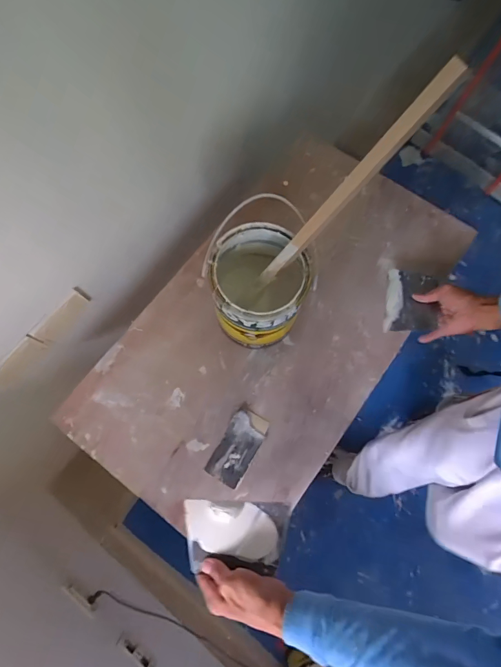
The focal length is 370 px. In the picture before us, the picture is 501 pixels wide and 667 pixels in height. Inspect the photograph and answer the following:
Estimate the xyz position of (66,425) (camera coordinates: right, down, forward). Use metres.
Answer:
(-0.357, 0.178, 0.716)

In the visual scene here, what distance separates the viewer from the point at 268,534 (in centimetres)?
51.6

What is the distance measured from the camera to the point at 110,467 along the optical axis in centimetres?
68.8

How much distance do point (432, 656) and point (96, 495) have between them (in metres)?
1.15

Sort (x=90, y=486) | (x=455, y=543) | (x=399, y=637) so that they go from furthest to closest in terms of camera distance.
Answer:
(x=90, y=486) → (x=455, y=543) → (x=399, y=637)

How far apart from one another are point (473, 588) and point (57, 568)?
1270mm

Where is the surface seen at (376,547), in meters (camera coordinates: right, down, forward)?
(0.428, 0.725, 1.254)

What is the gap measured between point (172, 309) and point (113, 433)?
26.9 centimetres

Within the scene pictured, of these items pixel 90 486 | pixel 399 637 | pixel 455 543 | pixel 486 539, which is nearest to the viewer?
pixel 399 637

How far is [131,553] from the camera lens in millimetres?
1207

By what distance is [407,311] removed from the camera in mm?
707

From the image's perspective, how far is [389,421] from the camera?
1.34 m

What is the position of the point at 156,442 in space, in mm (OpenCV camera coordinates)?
(-179, 209, 706)

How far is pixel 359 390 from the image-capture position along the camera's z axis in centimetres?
72.1

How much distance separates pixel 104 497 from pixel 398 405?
1.07 meters

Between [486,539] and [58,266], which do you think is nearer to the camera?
[486,539]

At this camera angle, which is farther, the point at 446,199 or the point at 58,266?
the point at 446,199

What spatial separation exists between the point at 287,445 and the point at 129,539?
0.85 metres

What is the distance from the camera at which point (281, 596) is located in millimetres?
449

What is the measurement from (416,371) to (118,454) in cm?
113.4

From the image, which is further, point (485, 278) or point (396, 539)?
point (485, 278)

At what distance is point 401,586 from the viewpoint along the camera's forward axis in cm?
121.4

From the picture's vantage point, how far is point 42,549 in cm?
100.0
